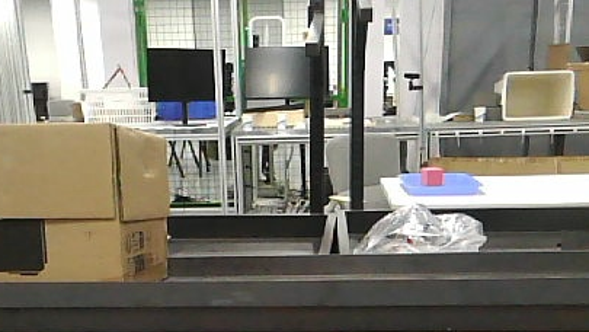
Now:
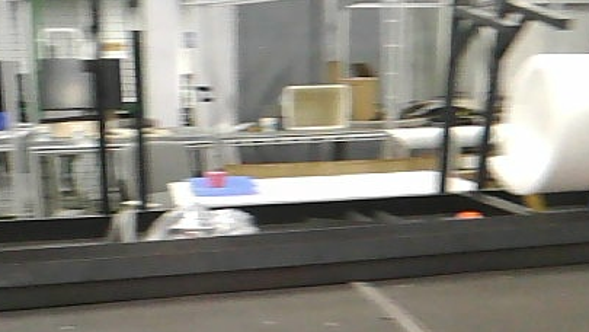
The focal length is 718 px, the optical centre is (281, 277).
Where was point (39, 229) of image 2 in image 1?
[248, 227]
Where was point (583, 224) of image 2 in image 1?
out of view
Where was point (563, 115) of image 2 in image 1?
out of view
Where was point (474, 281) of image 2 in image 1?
out of view
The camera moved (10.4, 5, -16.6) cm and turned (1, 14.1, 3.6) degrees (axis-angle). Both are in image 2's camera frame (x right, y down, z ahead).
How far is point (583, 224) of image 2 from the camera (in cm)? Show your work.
In image 1: out of view, so can't triangulate
Estimated depth ≈ 128.4 cm
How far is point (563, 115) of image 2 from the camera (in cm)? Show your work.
In image 1: out of view, so can't triangulate
Estimated depth ≈ 145.5 cm
